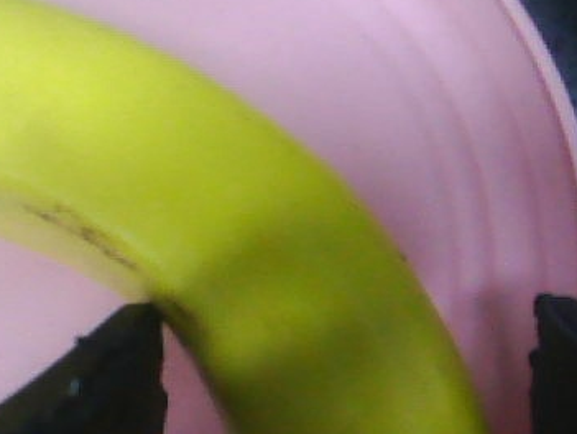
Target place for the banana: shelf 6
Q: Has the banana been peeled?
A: No, the banana still has its skin on.
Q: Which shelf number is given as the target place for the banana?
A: The target place for the banana is shelf 6.
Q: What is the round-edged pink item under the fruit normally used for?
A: It looks like a plate or shallow dish, which is normally used for holding food.
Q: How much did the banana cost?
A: Can't tell from the photo.
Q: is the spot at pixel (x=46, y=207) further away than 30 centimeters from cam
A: No
